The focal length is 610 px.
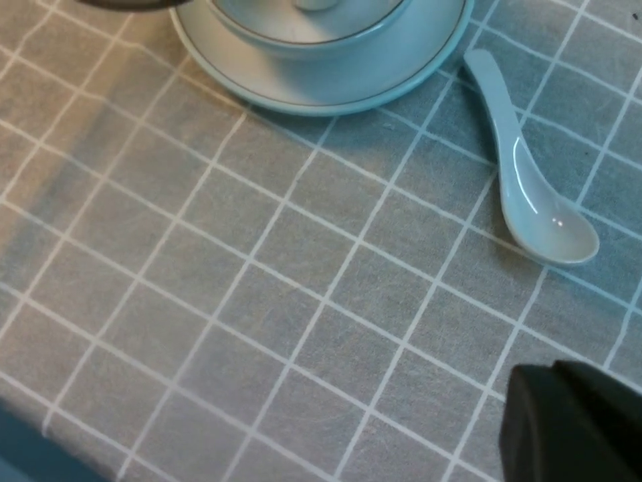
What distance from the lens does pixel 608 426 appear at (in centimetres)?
9.7

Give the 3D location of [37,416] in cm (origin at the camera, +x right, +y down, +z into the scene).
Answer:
(-14.6, 9.0, 31.5)

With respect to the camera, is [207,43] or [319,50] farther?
[207,43]

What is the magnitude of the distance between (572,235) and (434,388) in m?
0.114

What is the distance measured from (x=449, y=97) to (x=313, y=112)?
0.084m

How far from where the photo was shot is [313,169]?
0.350m

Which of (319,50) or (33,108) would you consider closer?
(319,50)

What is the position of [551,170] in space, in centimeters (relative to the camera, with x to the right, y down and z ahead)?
(13.2, -4.1, 34.9)

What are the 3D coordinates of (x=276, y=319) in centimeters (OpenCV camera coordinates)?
(-2.4, 4.2, 32.7)

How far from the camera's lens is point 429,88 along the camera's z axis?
364 millimetres

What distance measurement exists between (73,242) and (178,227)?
58 millimetres

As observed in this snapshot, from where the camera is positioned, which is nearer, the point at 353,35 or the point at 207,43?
the point at 353,35

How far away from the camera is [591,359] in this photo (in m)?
0.319

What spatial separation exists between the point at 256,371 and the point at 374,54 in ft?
0.619

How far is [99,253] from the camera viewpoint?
0.338m

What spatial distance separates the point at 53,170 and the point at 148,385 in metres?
0.136

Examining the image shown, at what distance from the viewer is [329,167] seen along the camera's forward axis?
35.1 centimetres

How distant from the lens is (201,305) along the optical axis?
12.96 inches

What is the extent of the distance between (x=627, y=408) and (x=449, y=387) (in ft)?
0.743

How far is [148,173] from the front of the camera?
0.351m

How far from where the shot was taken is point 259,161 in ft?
1.155
